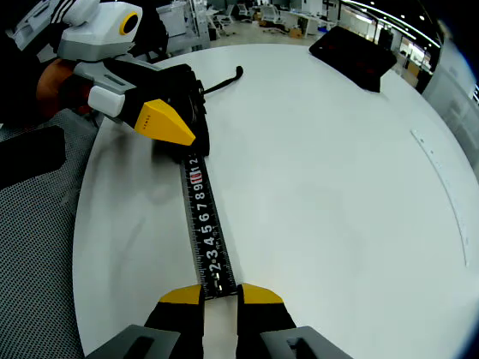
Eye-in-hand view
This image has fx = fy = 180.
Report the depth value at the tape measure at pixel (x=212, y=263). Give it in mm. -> 113 mm
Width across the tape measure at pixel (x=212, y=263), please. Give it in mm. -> 22 mm
